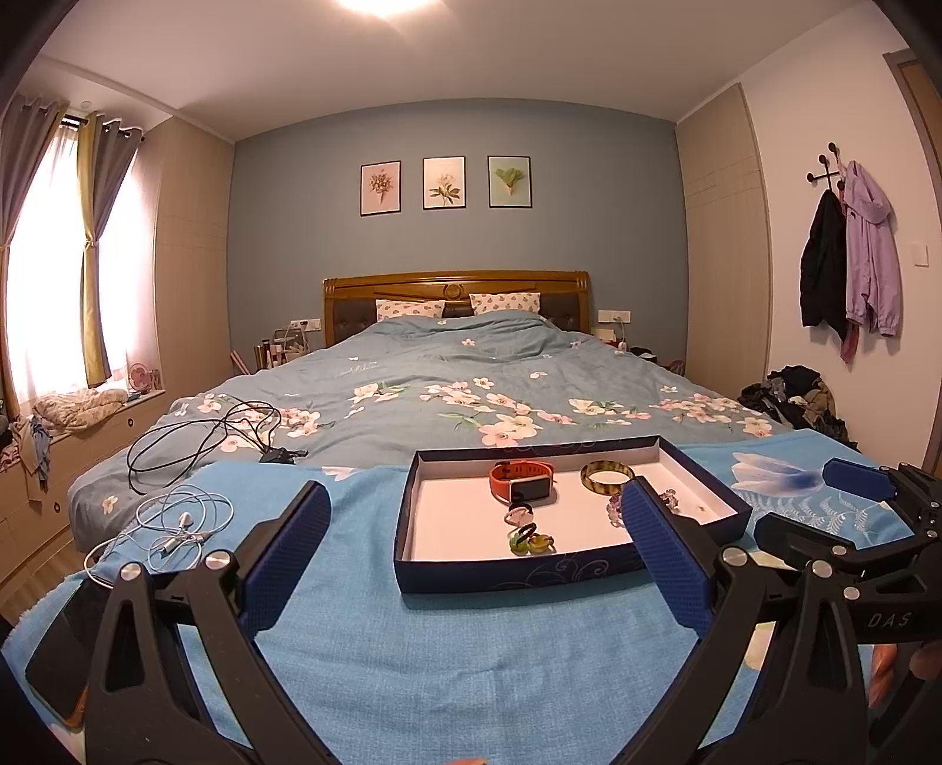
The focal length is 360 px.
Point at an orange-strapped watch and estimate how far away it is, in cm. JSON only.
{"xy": [505, 484], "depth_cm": 33.6}
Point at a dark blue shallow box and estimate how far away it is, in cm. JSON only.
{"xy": [453, 532], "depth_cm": 29.5}
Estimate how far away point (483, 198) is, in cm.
223.9
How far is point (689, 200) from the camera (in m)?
2.146
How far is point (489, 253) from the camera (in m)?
2.328
